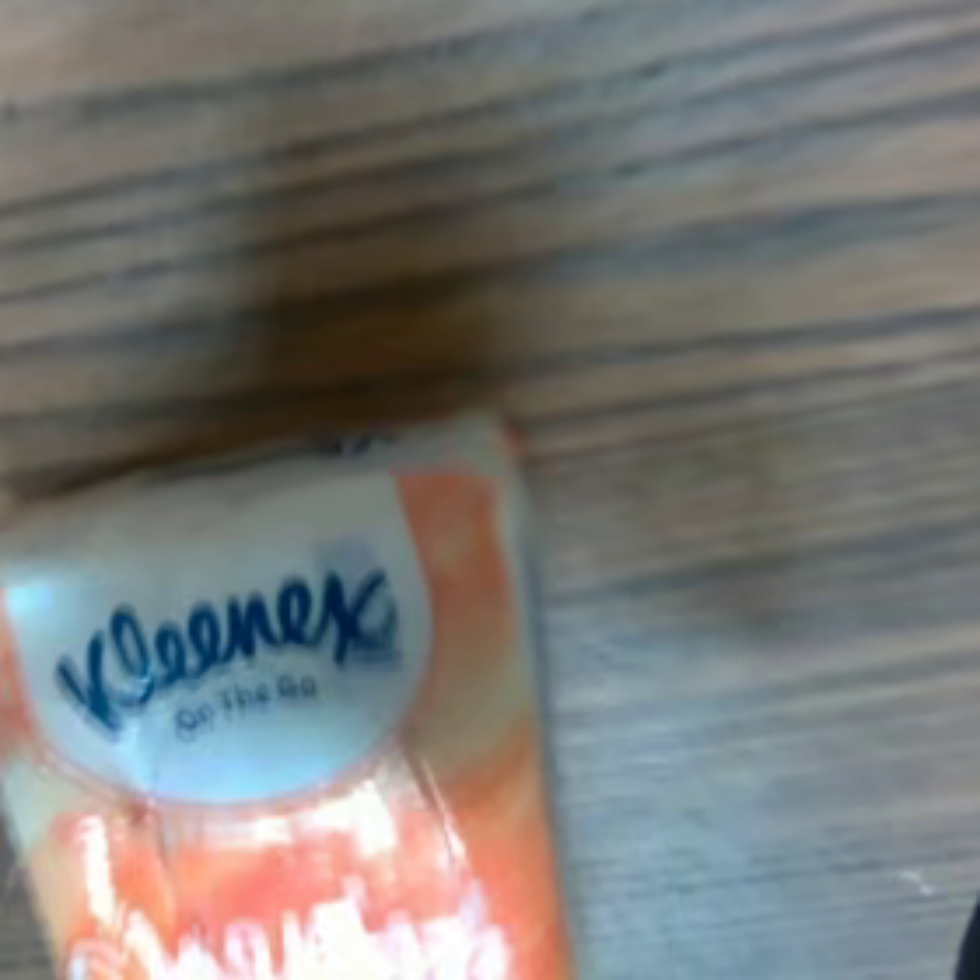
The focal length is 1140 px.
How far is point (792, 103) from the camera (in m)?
0.105
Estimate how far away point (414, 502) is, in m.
0.093
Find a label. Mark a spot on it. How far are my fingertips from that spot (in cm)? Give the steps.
Where the fingertips would meet: at (325, 952), depth ≈ 9.5 cm
Label: at (229, 649), depth ≈ 9.6 cm
Ahead = object depth − fingertip depth = 9.6 − 9.5 = 0.1 cm
Right of the fingertips ≈ -0.8 cm
Down from the fingertips ≈ -2.5 cm
Distance = √(ahead² + right² + down²) = √(0.1² + (-0.8)² + (-2.5)²) = 2.6 cm
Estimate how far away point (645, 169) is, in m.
0.108
